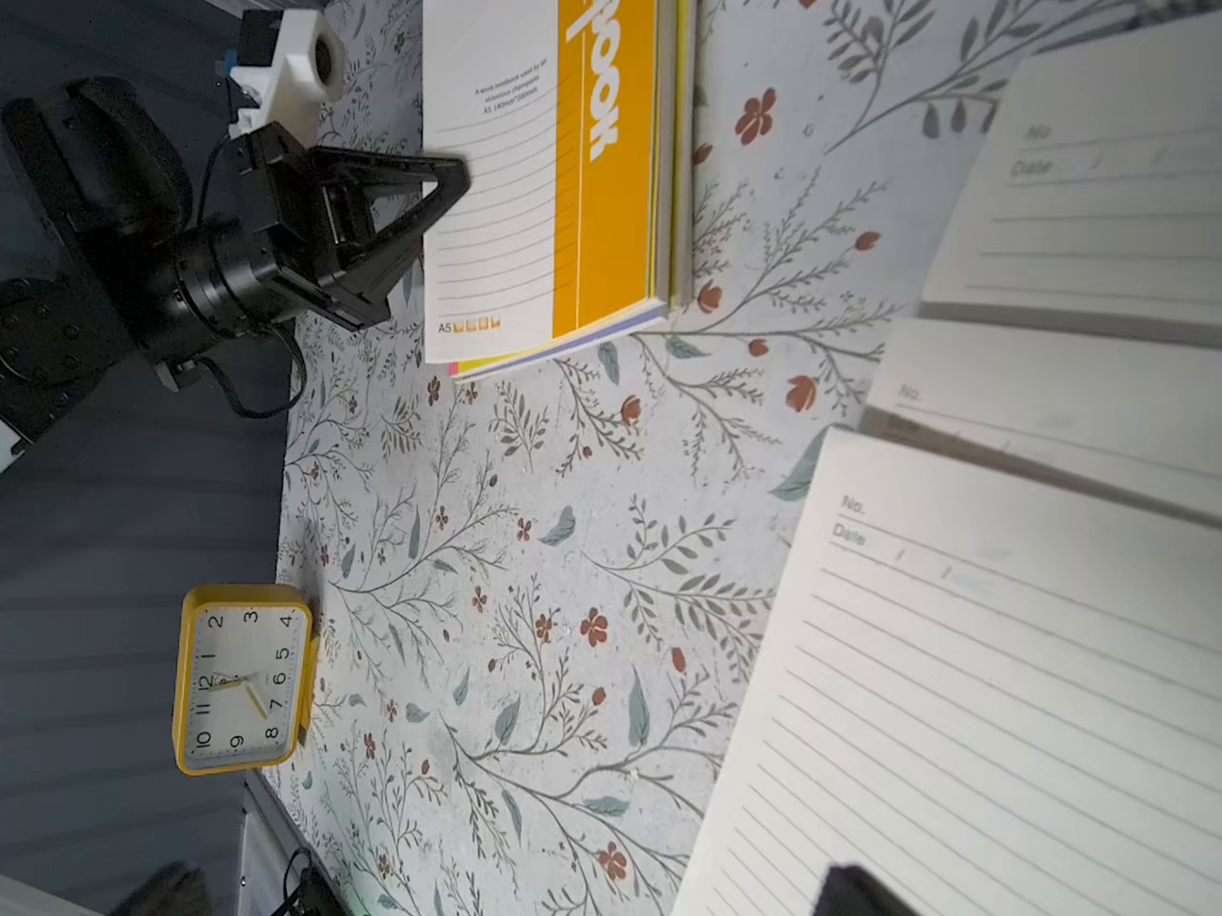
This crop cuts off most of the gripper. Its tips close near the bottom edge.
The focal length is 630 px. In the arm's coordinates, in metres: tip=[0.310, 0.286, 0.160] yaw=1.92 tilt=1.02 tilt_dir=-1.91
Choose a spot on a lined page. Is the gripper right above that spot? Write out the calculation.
Lined page: pixel (1101, 715)
Going straight down, the gripper lands at: (920, 760)
Error right in the image ≈ 0.041 m
Error up in the image ≈ 0.017 m
Image right, in the arm's axes = (cos(yaw), sin(yaw)) = (cos(1.92), sin(1.92)) = (-0.342, 0.940)
Image up, in the arm's axes = (-sin(yaw), cos(yaw)) = (-0.940, -0.342)
Move = error right * image right + error up * image up = 0.041 * (-0.342, 0.940) + 0.017 * (-0.940, -0.342) = (-0.030, 0.033) m
New position = tip + move = (0.310, 0.286) + (-0.030, 0.033) = (0.280, 0.319) m
Distance to move = sqrt((-0.030)^2 + 0.033^2) = 0.045 m
Lined up (within 0.02 m)? 0.045 >= 0.02, so no
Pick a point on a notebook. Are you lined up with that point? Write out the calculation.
Notebook: pixel (555, 72)
Going straight down, the gripper lands at: (920, 760)
Error right in the image ≈ -0.119 m
Error up in the image ≈ 0.266 m
Image right, in the arm's axes = (cos(yaw), sin(yaw)) = (cos(1.92), sin(1.92)) = (-0.342, 0.940)
Image up, in the arm's axes = (-sin(yaw), cos(yaw)) = (-0.940, -0.342)
Move = error right * image right + error up * image up = -0.119 * (-0.342, 0.940) + 0.266 * (-0.940, -0.342) = (-0.209, -0.203) m
New position = tip + move = (0.310, 0.286) + (-0.209, -0.203) = (0.101, 0.083) m
Distance to move = sqrt((-0.209)^2 + (-0.203)^2) = 0.291 m
Lined up (within 0.02 m)? 0.291 >= 0.02, so no
